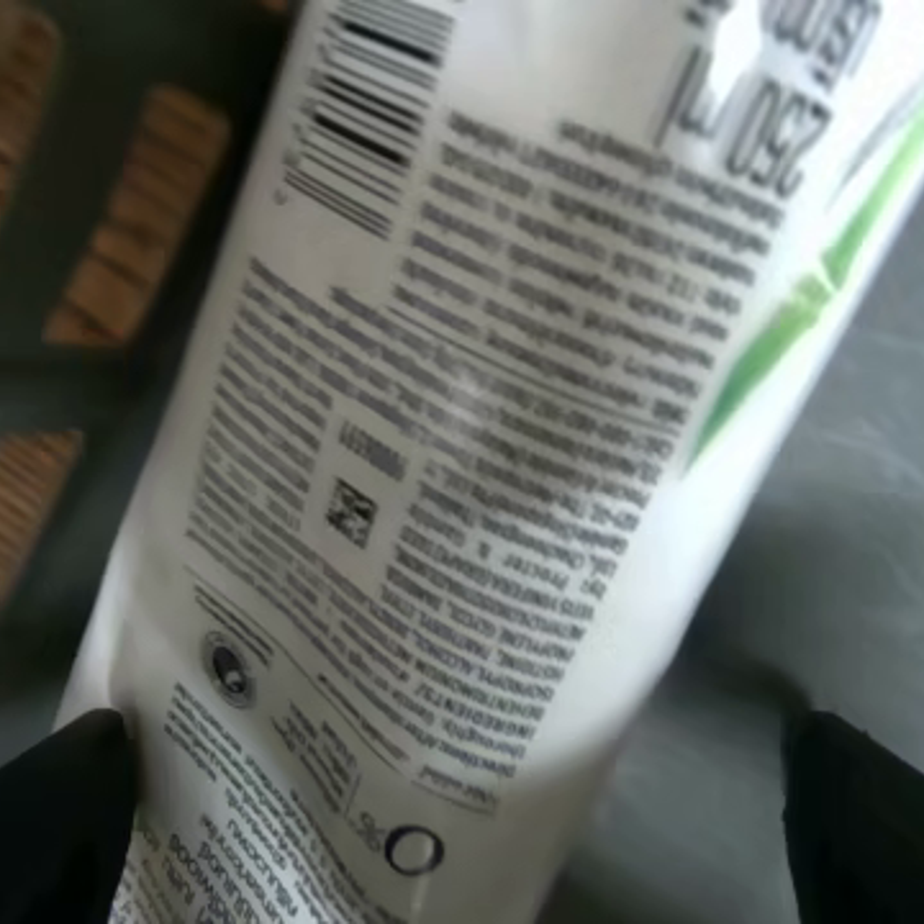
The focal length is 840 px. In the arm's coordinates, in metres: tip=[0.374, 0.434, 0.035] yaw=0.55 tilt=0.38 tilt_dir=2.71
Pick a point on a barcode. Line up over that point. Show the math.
Barcode: at (386, 39)
Going straight down, the gripper lands at: (446, 759)
Offset right in the image: about -0.002 m
Offset up in the image: about 0.070 m
Image right, in the arm's axes = (cos(yaw), sin(yaw)) = (cos(0.55), sin(0.55)) = (0.853, 0.523)
Image up, in the arm's axes = (-sin(yaw), cos(yaw)) = (-0.523, 0.853)
Move = offset right * image right + offset up * image up = -0.002 * (0.853, 0.523) + 0.070 * (-0.523, 0.853) = (-0.038, 0.059) m
Target = tip + move = (0.374, 0.434) + (-0.038, 0.059) = (0.336, 0.493) m
Distance to move = sqrt((-0.038)^2 + 0.059^2) = 0.070 m
Lined up before moving (within 0.02 m)? 0.070 >= 0.02, so no
